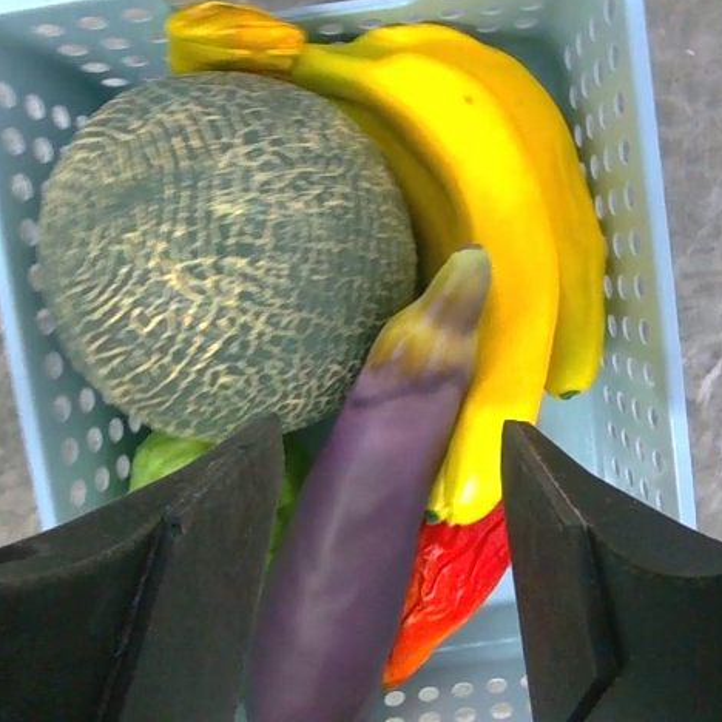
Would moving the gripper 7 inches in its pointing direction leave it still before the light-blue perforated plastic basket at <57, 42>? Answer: No.
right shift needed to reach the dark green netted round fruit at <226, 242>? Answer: No.
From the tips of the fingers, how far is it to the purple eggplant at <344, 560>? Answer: Approx. 3.0 inches.
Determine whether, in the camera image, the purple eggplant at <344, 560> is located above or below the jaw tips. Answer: Below.
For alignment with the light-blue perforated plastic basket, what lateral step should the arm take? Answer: 4.5 inches left.
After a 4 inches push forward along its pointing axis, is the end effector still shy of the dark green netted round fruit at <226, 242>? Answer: No.
